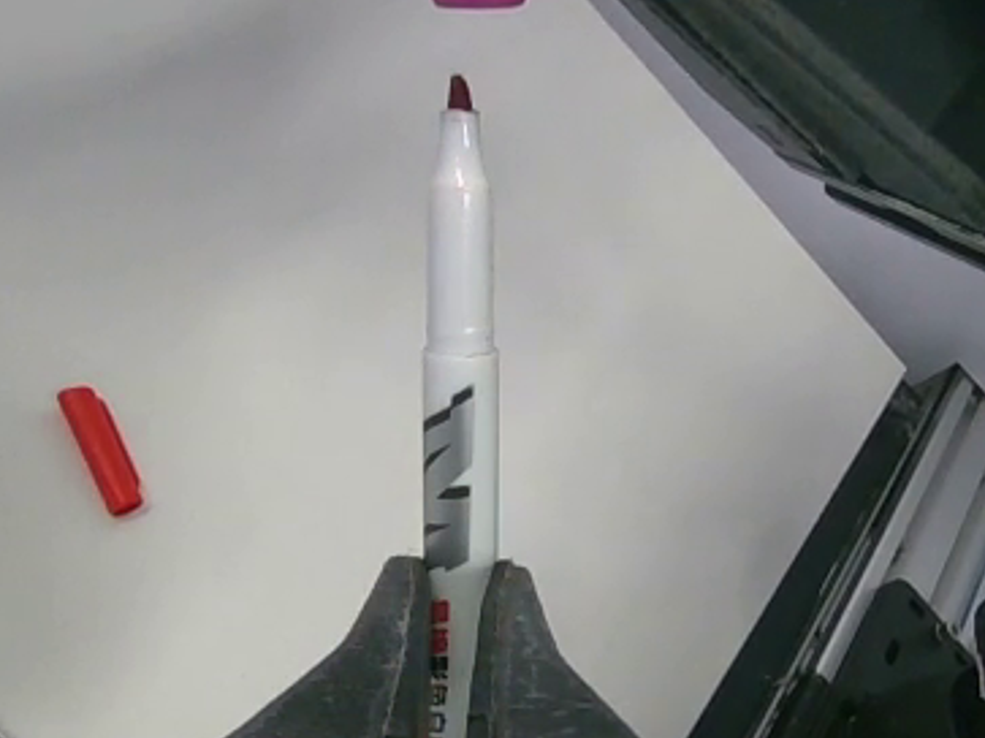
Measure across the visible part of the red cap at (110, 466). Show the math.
Real span ≈ 4.4 cm
Edges: (74, 385), (131, 511)
Span in pixels = sqrt((131 - 74)^2 + (511 - 385)^2) = 138 px
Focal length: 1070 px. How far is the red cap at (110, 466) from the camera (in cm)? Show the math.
Distance from the camera = focal length * real span / span in pixels = 1070 * 4.4 / 138 = 34.1 cm
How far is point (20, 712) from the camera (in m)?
0.29
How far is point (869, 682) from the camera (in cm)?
47.3
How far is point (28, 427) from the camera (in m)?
0.33
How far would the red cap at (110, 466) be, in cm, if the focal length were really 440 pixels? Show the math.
Distance from the camera = focal length * real span / span in pixels = 440 * 4.4 / 138 = 14.0 cm
